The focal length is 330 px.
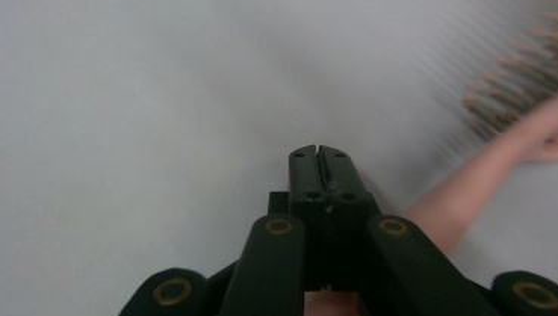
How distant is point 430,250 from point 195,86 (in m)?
0.097

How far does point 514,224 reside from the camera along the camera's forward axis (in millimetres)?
114

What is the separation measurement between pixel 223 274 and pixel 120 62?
9.7 centimetres

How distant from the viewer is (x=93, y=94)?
0.122 meters

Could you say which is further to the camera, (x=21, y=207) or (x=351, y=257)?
(x=21, y=207)

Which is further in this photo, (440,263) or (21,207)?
(21,207)

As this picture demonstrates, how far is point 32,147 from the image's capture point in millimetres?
116

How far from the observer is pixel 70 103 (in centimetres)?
12.1

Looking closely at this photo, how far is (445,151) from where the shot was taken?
0.120 metres

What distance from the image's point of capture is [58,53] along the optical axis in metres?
0.126

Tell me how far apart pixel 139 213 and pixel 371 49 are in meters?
0.106

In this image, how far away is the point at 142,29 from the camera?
13.0 centimetres

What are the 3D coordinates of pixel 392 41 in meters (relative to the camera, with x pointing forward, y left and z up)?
(0.131, -0.046, 0.047)

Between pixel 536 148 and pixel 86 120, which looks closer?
pixel 536 148

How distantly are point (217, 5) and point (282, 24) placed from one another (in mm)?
28

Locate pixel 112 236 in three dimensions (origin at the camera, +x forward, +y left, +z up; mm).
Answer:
(110, 55, -26)

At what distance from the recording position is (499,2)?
13.8 centimetres

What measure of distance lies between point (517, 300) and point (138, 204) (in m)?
0.106

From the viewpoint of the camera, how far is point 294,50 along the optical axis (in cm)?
12.9

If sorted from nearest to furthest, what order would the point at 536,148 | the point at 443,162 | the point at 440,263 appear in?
the point at 440,263
the point at 536,148
the point at 443,162

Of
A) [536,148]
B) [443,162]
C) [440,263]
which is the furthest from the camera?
[443,162]

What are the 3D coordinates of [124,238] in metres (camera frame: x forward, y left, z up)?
(0.110, 0.051, -0.027)
